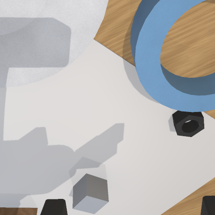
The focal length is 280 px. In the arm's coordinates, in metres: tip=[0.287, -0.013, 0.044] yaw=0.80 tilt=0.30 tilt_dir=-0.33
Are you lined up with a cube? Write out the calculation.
Cube: pixel (90, 194)
Spot straight below the gripper: (112, 66)
Offset right in the picture ≈ -0.032 m
Offset up in the picture ≈ -0.132 m
Picture right, in the arm's axes = (cos(yaw), sin(yaw)) = (cos(0.80), sin(0.80)) = (0.697, 0.717)
Picture up, in the arm's axes = (-sin(yaw), cos(yaw)) = (-0.717, 0.697)
Move = offset right × picture right + offset up × picture up = -0.032 × (0.697, 0.717) + (-0.132) × (-0.717, 0.697) = (0.072, -0.115) m
Goal = tip + move = (0.287, -0.013) + (0.072, -0.115) = (0.359, -0.128) m
Length of the move = √(0.072² + (-0.115)²) = 0.136 m
Lined up (within 0.02 m)? 0.136 ≥ 0.02, so no
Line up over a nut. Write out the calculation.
Nut: pixel (189, 126)
Spot straight below the gripper: (112, 66)
Offset right in the picture ≈ 0.068 m
Offset up in the picture ≈ -0.069 m
Picture right, in the arm's axes = (cos(yaw), sin(yaw)) = (cos(0.80), sin(0.80)) = (0.697, 0.717)
Picture up, in the arm's axes = (-sin(yaw), cos(yaw)) = (-0.717, 0.697)
Move = offset right × picture right + offset up × picture up = 0.068 × (0.697, 0.717) + (-0.069) × (-0.717, 0.697) = (0.097, 0.001) m
Goal = tip + move = (0.287, -0.013) + (0.097, 0.001) = (0.384, -0.012) m
Length of the move = √(0.097² + 0.001²) = 0.097 m
Lined up to begin with (within 0.02 m)? 0.097 ≥ 0.02, so no
